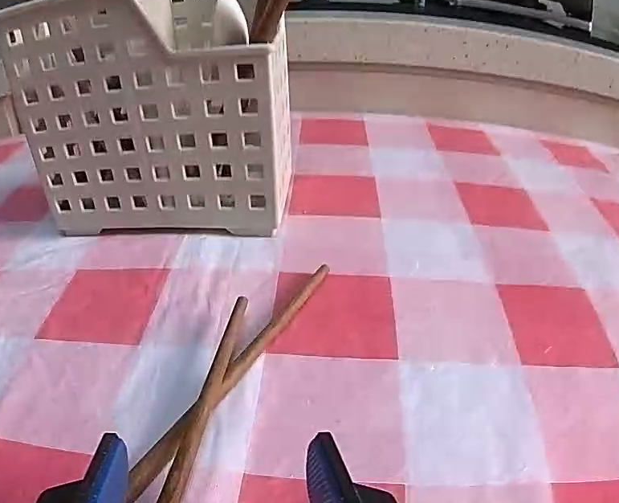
Q1. Which one is more in the foreground, point (x=606, y=124) or point (x=256, y=300)?
A1. Point (x=256, y=300), it seems.

Q2. Which one is more in the foreground, point (x=144, y=187) or point (x=60, y=58)?
A2. Point (x=60, y=58), it seems.

Q3. Which one is more in the foreground, point (x=536, y=393) or point (x=38, y=64)?
A3. Point (x=536, y=393), it seems.

Q4. What's the distance to point (x=422, y=286) from the camera position?
A4. Maybe 24.4 centimetres.

Q5. Straight-line distance, point (x=38, y=64) to point (x=144, y=187)?
A5. About 9.2 centimetres, straight-line.

Q6. Measure the straight-line distance from point (x=422, y=286) to point (x=606, y=124).
A6. It comes to 35.4 centimetres.

